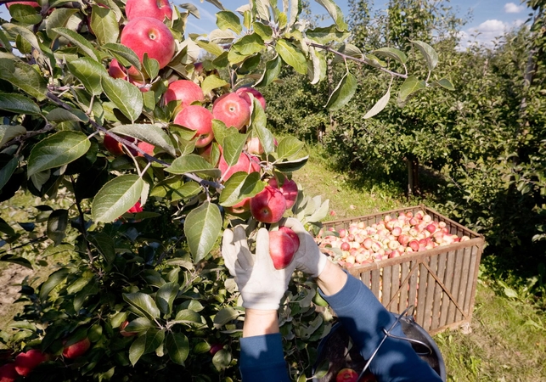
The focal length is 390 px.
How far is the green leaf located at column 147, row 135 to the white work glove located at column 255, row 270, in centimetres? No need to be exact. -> 44
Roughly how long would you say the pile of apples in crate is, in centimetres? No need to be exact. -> 94
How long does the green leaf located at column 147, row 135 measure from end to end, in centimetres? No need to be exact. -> 10
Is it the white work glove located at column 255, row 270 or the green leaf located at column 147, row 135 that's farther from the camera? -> white work glove
